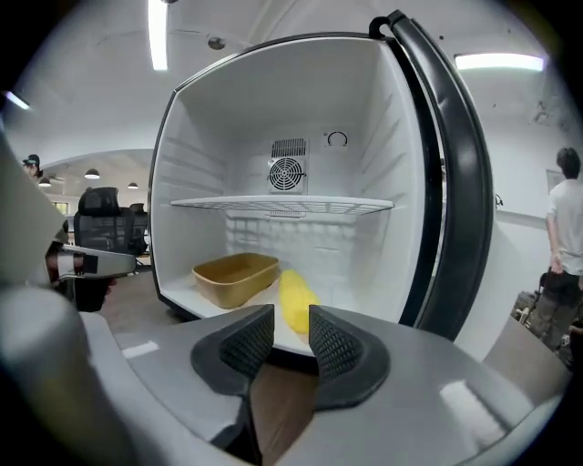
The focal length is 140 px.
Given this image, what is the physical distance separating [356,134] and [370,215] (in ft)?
0.727

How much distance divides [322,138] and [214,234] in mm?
373

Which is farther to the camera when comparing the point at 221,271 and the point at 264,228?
the point at 264,228

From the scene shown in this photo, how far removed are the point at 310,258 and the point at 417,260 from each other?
248mm

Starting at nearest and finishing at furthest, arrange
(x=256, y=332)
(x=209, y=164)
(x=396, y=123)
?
(x=256, y=332)
(x=396, y=123)
(x=209, y=164)

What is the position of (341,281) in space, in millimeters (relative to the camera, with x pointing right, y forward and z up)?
(116, 305, -113)

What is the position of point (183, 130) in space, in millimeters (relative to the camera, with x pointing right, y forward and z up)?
(-227, 201, 217)

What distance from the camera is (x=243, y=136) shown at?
333 mm

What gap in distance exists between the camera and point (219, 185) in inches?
13.37

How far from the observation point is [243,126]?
0.295 m

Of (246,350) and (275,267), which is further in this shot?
(275,267)

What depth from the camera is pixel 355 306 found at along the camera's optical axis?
0.207 meters

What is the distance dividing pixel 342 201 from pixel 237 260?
280 millimetres

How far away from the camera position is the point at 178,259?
24.1 centimetres

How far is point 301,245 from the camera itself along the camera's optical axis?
0.335 m

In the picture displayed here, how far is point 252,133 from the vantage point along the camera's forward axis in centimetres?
32.6

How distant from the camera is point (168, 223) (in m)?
0.214

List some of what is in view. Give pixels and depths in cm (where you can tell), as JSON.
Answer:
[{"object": "tray", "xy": [235, 276], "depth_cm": 30.2}, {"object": "dark fridge door", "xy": [460, 210]}, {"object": "corn", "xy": [293, 301]}]
